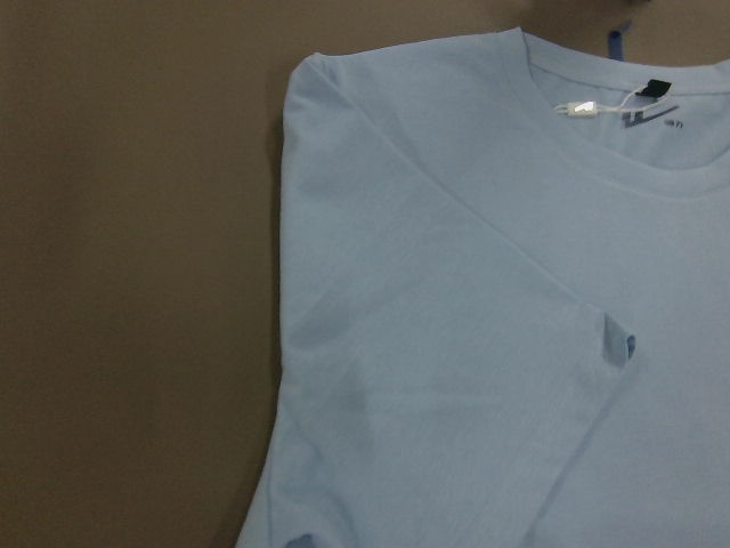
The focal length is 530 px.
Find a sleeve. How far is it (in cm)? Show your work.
Location: (449, 376)
Edge pixels: (281, 301), (634, 339)
Apparent span = √((634 − 281)² + (339 − 301)²) = 355 px
Physical span ≈ 18.2 cm
Distance = focal length × physical span ÷ apparent span = 530 × 18.2 ÷ 355 = 27.2 cm
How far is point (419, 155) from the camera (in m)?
0.298
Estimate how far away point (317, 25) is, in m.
0.319
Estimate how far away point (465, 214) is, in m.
0.289
